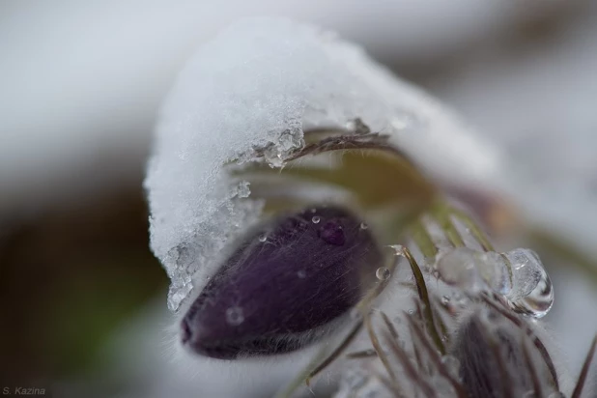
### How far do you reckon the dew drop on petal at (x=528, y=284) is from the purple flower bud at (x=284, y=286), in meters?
Around 0.029 m, point to point.

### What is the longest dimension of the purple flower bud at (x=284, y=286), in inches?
Estimated 1.0 in.

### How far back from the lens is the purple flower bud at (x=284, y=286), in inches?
Roughly 5.0 in from the viewpoint.

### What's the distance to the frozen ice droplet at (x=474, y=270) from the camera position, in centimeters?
The frozen ice droplet at (x=474, y=270) sits about 12.9 cm away.

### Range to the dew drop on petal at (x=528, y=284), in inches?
5.3 in.

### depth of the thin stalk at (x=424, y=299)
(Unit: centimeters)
13.2 cm or so.

